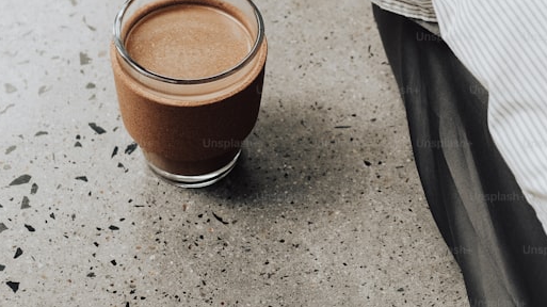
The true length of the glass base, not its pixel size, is 5 cm.
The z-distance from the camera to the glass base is 83 cm.
